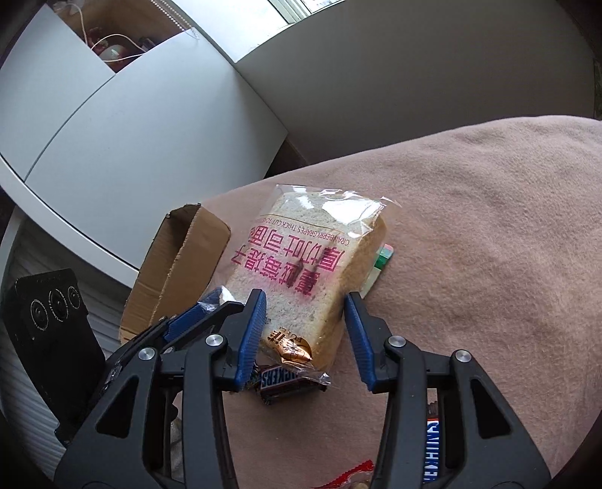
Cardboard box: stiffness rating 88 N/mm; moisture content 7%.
For my depth test, please say which of the spot at column 489, row 263 and the open cardboard box at column 177, row 271 is the farther object. Return JSON.
Answer:
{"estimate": "open cardboard box"}
Depth of the spot at pixel column 271, row 246 from the viewer? Give it in meters. Return JSON.
Answer:
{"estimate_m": 0.138}
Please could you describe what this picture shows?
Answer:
A black gripper with blue pads reaches toward a clear-wrapped bread item with pink lettering, which lies on a soft pinkish-brown fabric among candy wrappers and a cardboard box.
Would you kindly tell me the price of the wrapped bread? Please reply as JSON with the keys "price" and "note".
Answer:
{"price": null, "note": "The price can't be told from the photo."}
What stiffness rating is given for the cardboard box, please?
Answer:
The cardboard box's stiffness rating is given as 88 N/mm.
Quick one: depth of the spot at pixel column 284, row 284? Give it in meters. Return JSON.
Answer:
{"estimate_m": 0.124}
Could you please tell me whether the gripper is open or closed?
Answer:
It is open.
